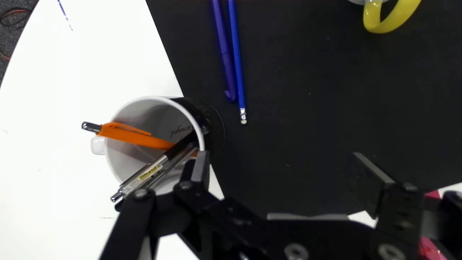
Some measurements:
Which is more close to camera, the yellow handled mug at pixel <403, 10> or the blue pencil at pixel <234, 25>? The yellow handled mug.
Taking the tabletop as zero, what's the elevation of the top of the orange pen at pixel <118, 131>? ~11 centimetres.
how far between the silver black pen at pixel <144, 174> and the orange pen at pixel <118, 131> ~4 centimetres.
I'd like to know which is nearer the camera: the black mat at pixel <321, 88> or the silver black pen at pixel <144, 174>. The silver black pen.
